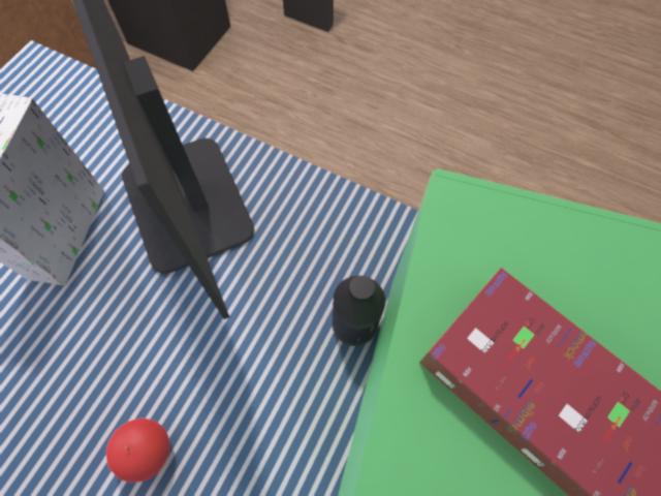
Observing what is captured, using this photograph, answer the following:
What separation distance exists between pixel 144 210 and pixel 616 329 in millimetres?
677

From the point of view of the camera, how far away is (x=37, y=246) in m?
0.67

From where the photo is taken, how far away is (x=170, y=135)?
62.4 centimetres

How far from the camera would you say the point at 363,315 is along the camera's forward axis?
60.6cm

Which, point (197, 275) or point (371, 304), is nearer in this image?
point (197, 275)

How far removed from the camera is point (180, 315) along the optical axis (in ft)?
2.40

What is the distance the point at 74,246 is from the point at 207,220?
0.669ft

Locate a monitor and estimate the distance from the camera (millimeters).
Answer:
[215, 177], 821 millimeters

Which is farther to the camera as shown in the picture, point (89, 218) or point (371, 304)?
point (89, 218)

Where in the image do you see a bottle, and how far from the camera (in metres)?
(357, 309), 0.601 metres

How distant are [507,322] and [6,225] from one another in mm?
590

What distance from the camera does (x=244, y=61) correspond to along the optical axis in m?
2.07

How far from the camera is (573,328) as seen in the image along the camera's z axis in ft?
1.22

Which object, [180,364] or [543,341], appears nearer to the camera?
[543,341]

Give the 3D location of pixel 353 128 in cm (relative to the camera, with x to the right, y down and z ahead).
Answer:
(9.2, -47.0, 192.5)

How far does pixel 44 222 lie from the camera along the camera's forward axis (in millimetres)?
677

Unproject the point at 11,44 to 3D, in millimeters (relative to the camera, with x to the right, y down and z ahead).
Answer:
(-1042, -664, 1598)

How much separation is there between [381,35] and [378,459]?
208.8 cm

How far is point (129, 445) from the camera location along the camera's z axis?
590mm
